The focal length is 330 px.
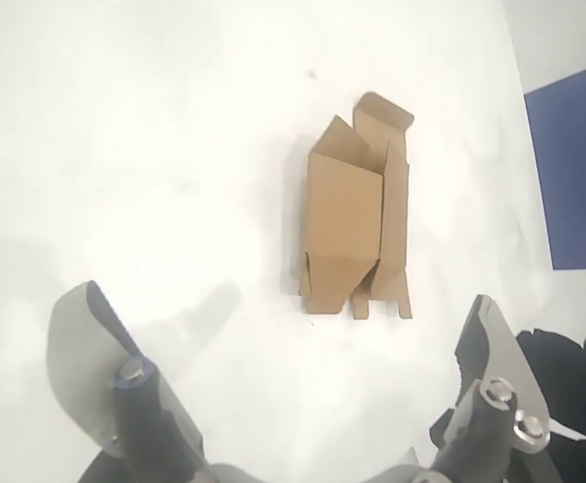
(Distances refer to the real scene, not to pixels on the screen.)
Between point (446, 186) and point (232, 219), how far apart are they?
0.30 meters

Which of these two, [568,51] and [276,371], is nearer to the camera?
[276,371]

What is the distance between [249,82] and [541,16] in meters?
3.23

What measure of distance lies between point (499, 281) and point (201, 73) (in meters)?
0.48

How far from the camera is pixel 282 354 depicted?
0.27 meters

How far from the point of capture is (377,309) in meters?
0.34

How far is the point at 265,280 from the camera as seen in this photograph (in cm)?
27.5

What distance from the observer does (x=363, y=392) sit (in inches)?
12.33

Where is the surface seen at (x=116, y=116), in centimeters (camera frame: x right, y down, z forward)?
(-11.9, -8.4, 23.4)

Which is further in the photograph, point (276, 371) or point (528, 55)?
point (528, 55)

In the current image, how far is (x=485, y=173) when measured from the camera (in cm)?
47.7

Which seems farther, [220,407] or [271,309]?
[271,309]

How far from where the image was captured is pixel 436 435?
362 millimetres

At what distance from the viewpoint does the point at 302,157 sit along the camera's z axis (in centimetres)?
30.7

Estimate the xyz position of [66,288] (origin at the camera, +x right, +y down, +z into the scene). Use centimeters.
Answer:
(-14.2, 2.9, 20.6)

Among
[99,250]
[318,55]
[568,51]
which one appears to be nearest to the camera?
[99,250]

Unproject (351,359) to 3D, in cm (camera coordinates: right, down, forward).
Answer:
(5.9, 11.8, 31.1)

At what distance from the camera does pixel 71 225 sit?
21.3 centimetres

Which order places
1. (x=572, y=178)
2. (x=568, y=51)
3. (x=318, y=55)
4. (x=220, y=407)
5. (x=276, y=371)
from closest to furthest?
(x=220, y=407)
(x=276, y=371)
(x=318, y=55)
(x=572, y=178)
(x=568, y=51)

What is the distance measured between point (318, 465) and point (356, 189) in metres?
0.26

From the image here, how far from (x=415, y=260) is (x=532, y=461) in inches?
12.69

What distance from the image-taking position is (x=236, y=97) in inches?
11.03

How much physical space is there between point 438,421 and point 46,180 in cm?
45.5
